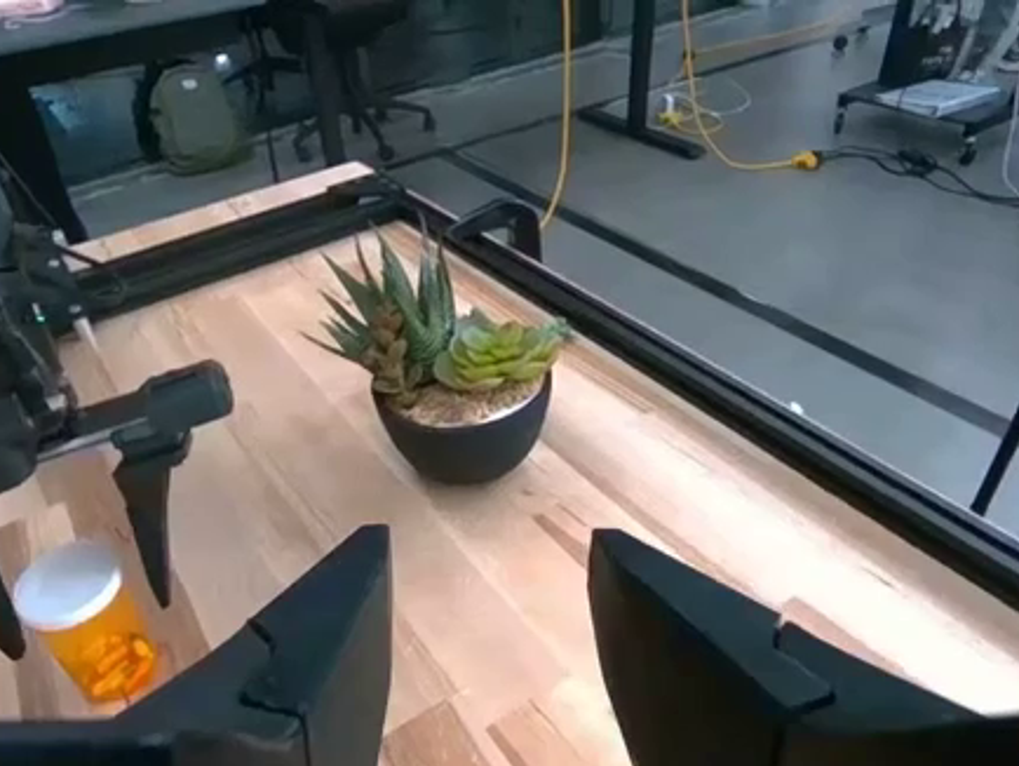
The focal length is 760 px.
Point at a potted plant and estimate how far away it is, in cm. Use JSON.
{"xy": [459, 367], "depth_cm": 41.1}
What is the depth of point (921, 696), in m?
0.061
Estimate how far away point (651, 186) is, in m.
2.913
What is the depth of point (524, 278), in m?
0.611
